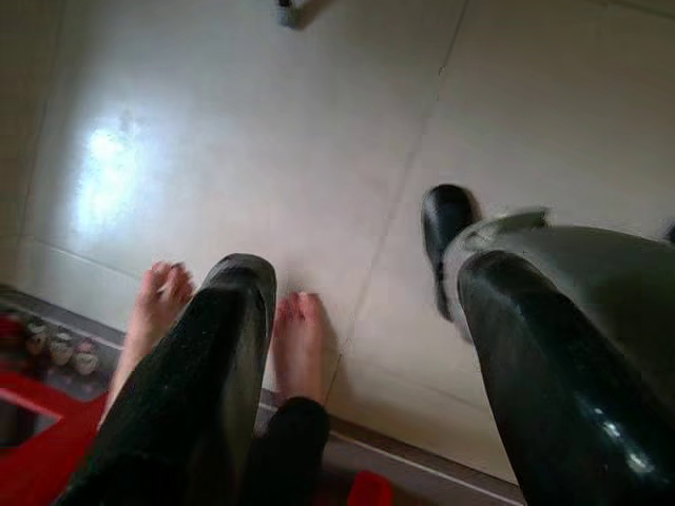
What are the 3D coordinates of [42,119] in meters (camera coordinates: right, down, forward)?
(-0.481, -0.211, 0.688)

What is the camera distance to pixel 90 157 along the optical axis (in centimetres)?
68.4

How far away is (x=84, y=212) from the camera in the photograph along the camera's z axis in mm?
710

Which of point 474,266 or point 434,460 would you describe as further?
point 434,460

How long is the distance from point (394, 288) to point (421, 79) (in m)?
0.30

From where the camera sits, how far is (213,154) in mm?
646

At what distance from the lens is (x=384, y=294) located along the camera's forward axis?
0.66 m

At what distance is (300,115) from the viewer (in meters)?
0.62

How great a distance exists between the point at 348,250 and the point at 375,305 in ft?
0.32

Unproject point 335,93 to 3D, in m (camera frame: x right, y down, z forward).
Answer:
(-0.007, -0.222, 0.606)

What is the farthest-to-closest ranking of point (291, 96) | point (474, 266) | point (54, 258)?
point (54, 258) → point (291, 96) → point (474, 266)

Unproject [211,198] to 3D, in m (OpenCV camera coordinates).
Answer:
(-0.199, -0.079, 0.660)

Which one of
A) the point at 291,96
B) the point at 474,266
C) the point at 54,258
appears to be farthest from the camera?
the point at 54,258

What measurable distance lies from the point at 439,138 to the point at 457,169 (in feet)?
0.16

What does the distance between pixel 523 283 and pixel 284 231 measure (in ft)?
1.92

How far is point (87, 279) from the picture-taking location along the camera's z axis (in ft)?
2.36

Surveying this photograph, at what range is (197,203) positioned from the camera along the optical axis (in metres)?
0.67

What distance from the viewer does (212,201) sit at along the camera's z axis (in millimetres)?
661

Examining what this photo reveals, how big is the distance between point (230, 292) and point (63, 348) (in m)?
0.84

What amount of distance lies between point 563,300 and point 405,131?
0.56 metres

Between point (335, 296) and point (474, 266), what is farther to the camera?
point (335, 296)

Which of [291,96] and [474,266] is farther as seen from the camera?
[291,96]

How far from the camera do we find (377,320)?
66.9cm
